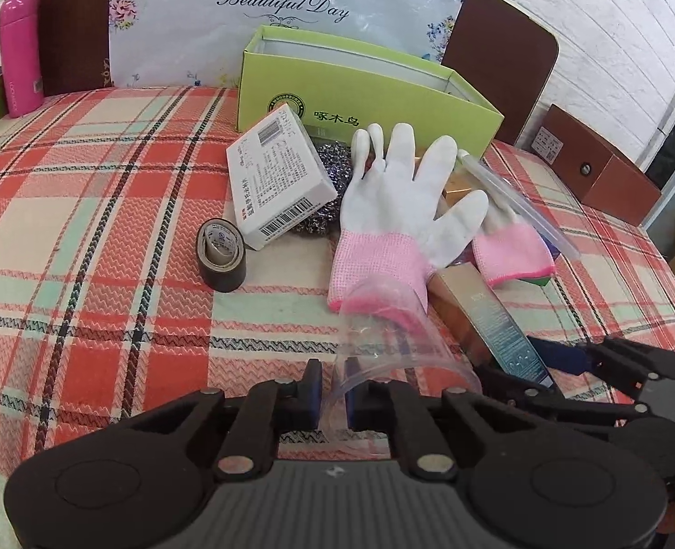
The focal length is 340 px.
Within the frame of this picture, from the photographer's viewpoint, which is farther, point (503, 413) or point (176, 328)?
point (176, 328)

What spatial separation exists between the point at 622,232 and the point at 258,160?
0.646 meters

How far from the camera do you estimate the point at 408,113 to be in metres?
0.305

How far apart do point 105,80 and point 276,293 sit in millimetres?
444

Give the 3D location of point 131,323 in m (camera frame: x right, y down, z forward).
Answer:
(-0.113, 0.026, 0.160)

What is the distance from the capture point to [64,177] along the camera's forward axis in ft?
0.703

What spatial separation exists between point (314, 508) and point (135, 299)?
0.556 ft

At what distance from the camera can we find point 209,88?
0.376 m

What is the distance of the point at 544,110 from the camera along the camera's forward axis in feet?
1.665

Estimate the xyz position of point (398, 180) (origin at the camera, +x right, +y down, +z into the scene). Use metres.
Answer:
(0.044, -0.069, 0.237)

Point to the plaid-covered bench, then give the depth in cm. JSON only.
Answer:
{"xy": [112, 249], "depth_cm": 18.8}

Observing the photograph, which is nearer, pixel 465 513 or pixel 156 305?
pixel 465 513

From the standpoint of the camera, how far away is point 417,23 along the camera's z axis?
14.43 inches

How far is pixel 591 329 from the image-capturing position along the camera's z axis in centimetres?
26.2

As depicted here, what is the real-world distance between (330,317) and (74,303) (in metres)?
0.158

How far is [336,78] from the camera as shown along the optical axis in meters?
0.272

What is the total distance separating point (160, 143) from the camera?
0.271m
